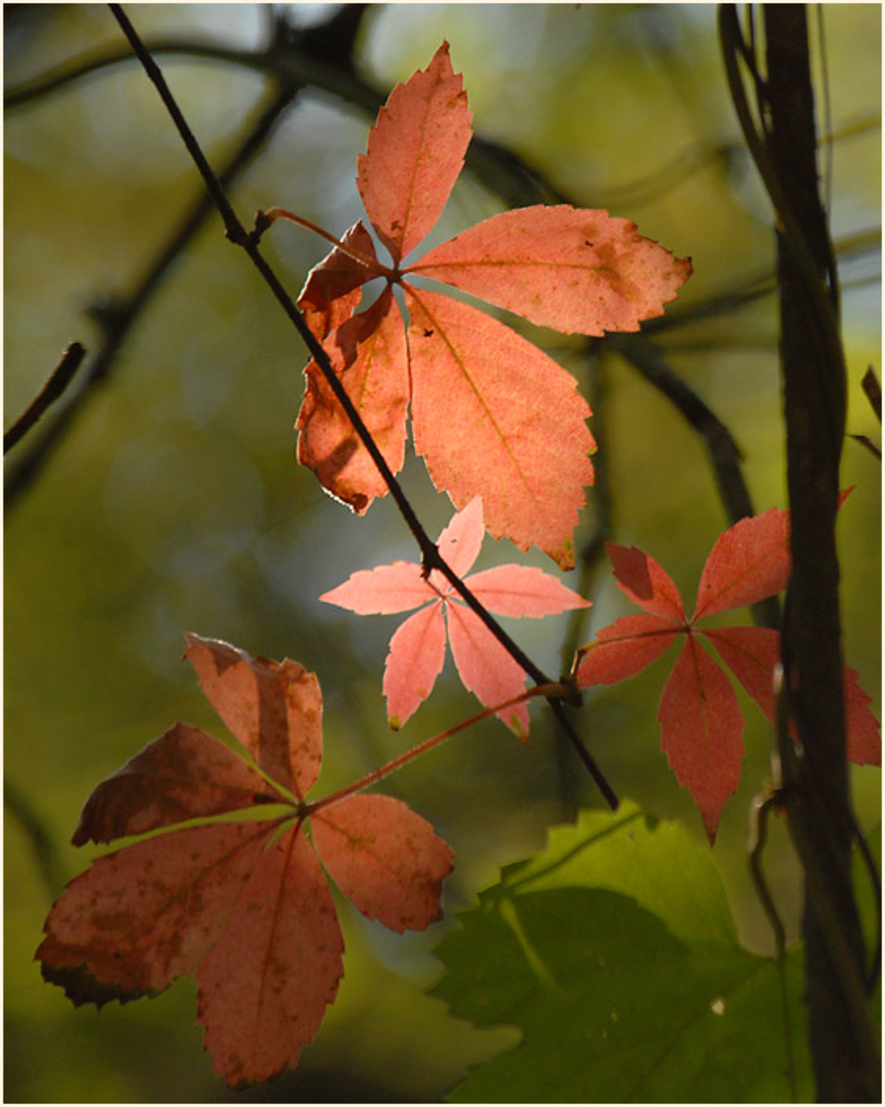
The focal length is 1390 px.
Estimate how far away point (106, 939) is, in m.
0.299
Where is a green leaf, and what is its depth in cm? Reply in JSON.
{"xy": [623, 977], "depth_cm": 30.9}
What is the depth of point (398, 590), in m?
0.368
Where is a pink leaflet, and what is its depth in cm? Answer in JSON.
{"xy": [497, 423], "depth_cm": 32.8}
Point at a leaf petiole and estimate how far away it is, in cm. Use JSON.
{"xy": [434, 741], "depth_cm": 29.6}
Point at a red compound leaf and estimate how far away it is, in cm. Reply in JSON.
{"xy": [238, 871], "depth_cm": 31.4}
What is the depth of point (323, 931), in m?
0.312
